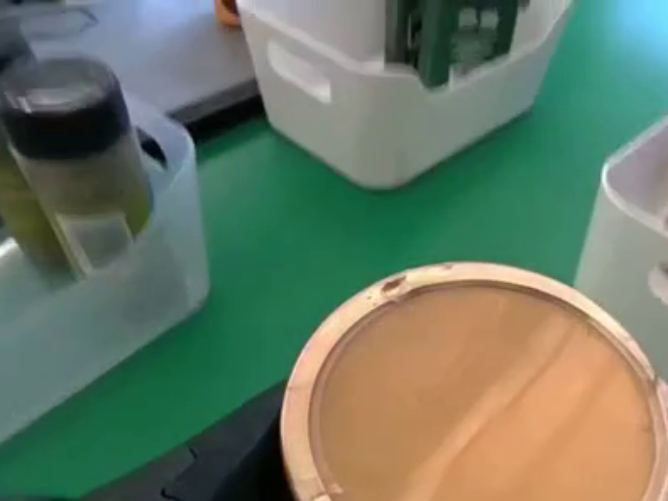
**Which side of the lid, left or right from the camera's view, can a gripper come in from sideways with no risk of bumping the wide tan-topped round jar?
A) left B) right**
A

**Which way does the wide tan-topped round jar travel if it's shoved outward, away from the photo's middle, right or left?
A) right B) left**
A

